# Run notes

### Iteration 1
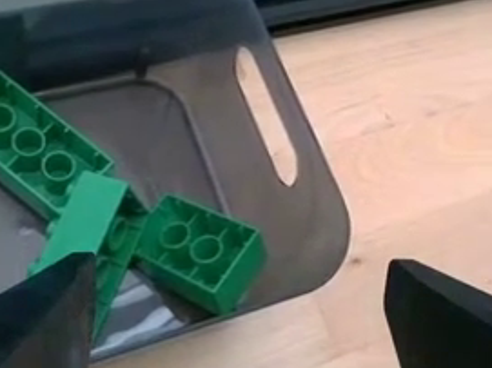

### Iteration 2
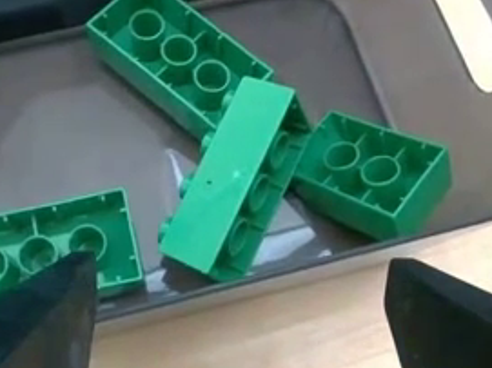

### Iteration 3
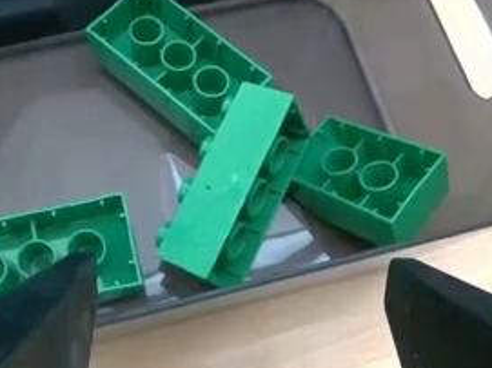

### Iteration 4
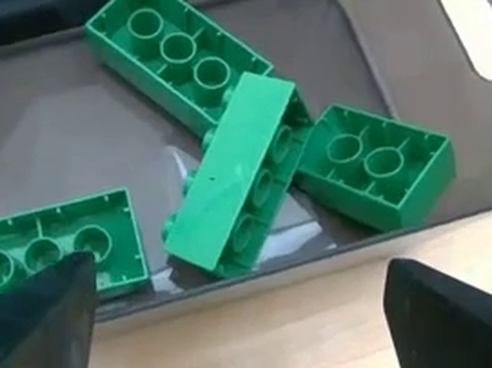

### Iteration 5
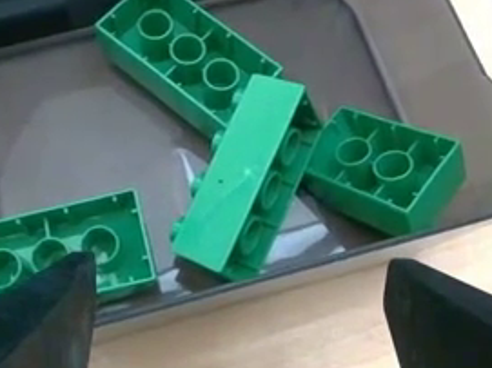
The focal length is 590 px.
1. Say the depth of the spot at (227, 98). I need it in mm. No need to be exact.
211 millimeters
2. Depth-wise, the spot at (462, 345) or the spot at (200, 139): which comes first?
the spot at (462, 345)
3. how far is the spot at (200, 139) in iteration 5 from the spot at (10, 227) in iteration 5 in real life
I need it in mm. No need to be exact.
79 millimeters
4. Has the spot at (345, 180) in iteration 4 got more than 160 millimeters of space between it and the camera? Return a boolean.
true
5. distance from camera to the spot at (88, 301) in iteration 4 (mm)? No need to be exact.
95 millimeters
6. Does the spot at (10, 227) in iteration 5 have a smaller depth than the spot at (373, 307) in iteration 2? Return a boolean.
true
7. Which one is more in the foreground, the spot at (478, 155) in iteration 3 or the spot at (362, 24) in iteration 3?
the spot at (478, 155) in iteration 3
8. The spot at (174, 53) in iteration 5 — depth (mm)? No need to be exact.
217 millimeters
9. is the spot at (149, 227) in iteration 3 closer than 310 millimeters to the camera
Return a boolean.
true
